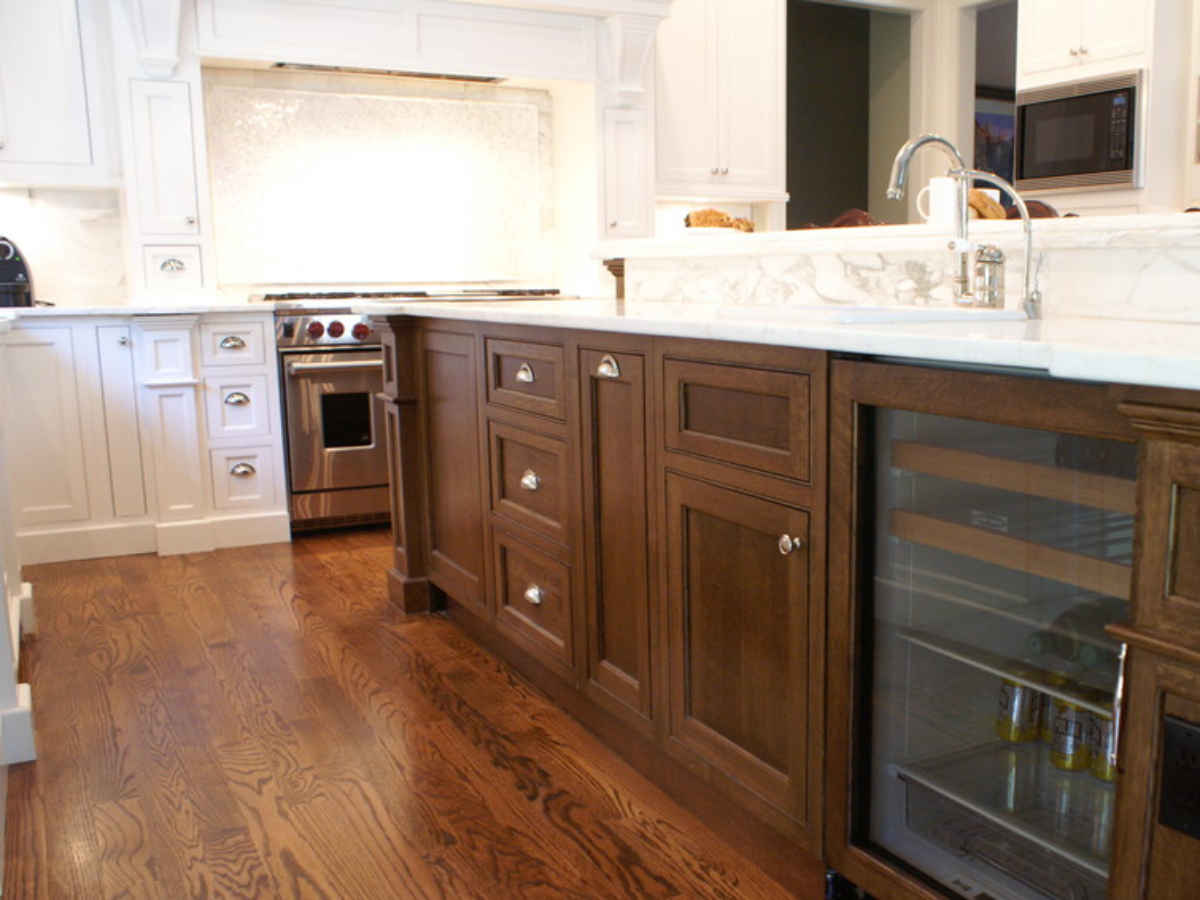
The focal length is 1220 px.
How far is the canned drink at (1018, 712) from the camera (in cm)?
160.6
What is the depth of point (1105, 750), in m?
1.501
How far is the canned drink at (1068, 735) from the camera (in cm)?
154.5
